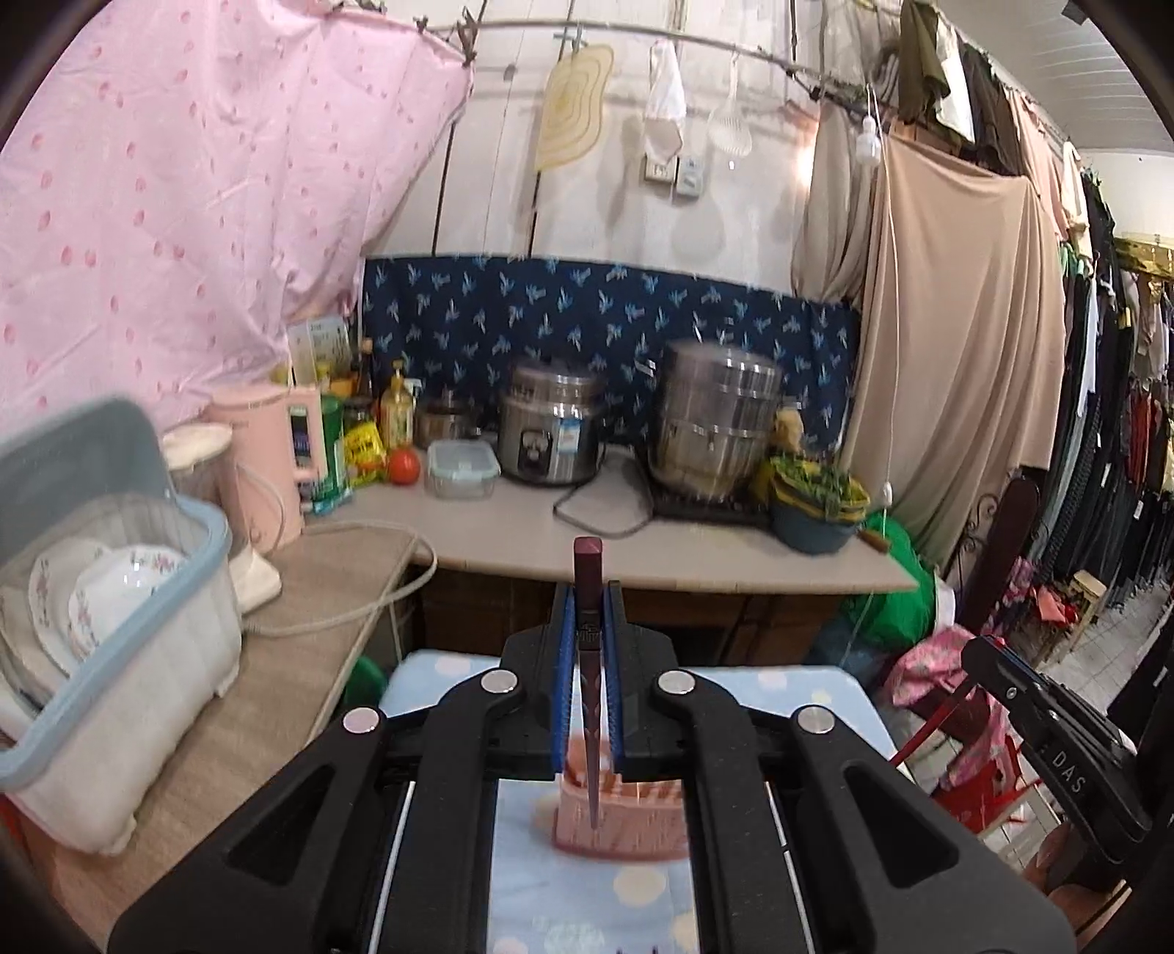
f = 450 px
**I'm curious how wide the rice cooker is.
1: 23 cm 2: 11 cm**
1

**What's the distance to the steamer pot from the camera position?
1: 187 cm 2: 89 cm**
2

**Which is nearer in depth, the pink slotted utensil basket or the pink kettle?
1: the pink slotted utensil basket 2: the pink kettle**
1

